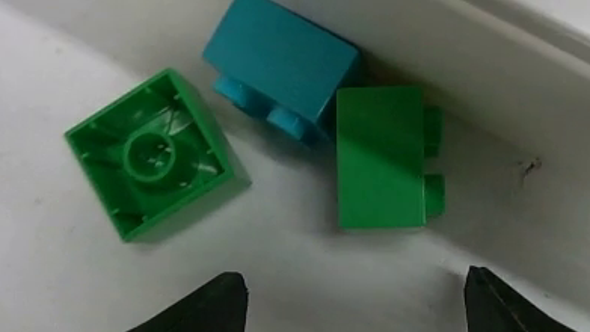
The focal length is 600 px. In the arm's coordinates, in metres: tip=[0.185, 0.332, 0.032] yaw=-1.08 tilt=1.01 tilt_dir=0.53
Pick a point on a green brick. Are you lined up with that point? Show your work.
Green brick: pixel (388, 160)
Where the gripper would land if lowered vertically: (359, 284)
Gap right in the picture ≈ 0.010 m
Gap up in the picture ≈ 0.027 m
Picture right, in the arm's axes = (cos(yaw), sin(yaw)) = (cos(-1.08), sin(-1.08)) = (0.471, -0.882)
Picture up, in the arm's axes = (-sin(yaw), cos(yaw)) = (0.882, 0.471)
Move = gap right × picture right + gap up × picture up = 0.010 × (0.471, -0.882) + 0.027 × (0.882, 0.471) = (0.029, 0.004) m
New position = tip + move = (0.185, 0.332) + (0.029, 0.004) = (0.214, 0.336) m
Distance to move = √(0.029² + 0.004²) = 0.029 m
Lined up (within 0.02 m)? 0.029 ≥ 0.02, so no
